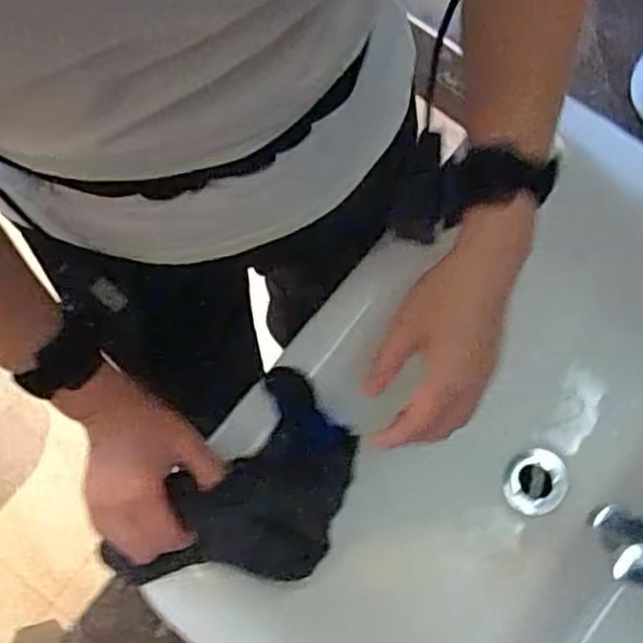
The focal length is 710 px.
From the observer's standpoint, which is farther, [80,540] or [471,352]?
[80,540]

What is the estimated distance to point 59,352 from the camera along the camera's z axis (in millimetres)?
485

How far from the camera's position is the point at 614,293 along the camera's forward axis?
62.2 cm

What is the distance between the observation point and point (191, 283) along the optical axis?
53.7 cm

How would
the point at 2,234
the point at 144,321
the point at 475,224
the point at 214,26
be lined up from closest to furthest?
the point at 214,26 → the point at 475,224 → the point at 2,234 → the point at 144,321

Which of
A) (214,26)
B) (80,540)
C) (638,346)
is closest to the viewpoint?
(214,26)

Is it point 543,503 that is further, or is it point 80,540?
point 80,540

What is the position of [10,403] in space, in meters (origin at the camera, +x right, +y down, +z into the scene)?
(-0.558, 0.151, 1.348)

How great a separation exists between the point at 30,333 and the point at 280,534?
0.739 ft

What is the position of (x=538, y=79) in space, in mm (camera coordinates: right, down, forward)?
(128, -142, 411)

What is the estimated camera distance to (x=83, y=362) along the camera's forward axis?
19.38 inches

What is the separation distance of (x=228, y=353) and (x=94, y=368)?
0.097 m

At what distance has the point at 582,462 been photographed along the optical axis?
62.6 cm

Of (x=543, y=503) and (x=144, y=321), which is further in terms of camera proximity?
(x=543, y=503)

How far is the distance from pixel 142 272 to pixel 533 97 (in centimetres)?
29.0

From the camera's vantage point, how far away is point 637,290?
2.011 ft

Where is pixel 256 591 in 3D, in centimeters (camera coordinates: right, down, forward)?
(-5.3, 22.3, 58.5)

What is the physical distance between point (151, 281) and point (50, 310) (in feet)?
0.232

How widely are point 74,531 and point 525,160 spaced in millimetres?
1126

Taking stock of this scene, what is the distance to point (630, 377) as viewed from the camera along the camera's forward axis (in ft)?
2.009

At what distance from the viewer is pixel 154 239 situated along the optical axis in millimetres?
496

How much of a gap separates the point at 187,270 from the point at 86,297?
0.239 ft

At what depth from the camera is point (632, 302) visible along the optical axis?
615 mm
